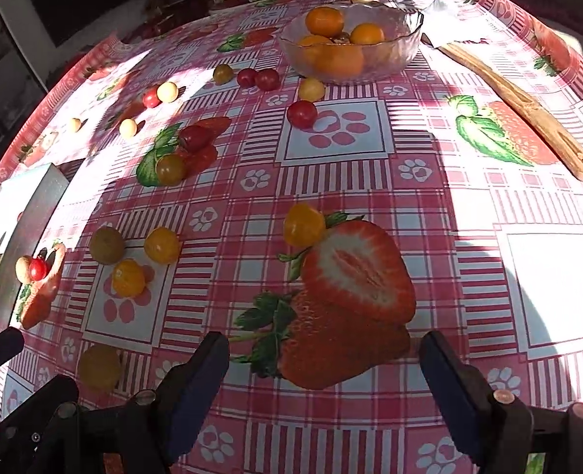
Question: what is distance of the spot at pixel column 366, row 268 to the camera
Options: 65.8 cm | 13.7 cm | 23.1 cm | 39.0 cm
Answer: 13.7 cm

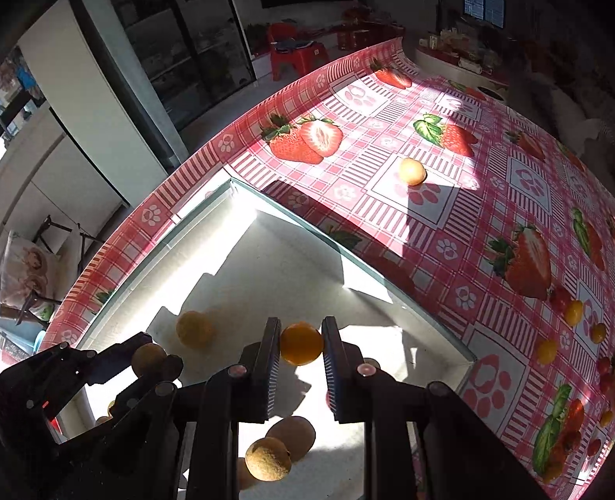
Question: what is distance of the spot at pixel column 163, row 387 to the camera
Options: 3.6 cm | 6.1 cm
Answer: 6.1 cm

